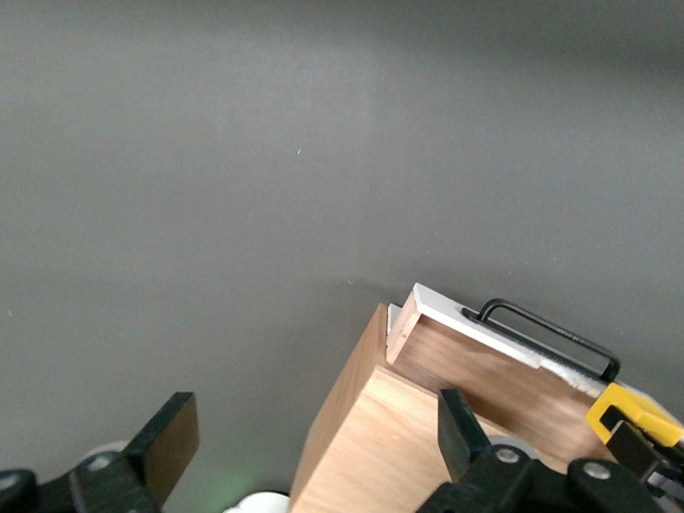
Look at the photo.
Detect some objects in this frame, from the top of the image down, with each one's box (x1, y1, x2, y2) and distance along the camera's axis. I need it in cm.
- wooden drawer box: [290, 285, 610, 513]; 45.1 cm
- yellow black tool: [586, 383, 684, 449]; 35.7 cm

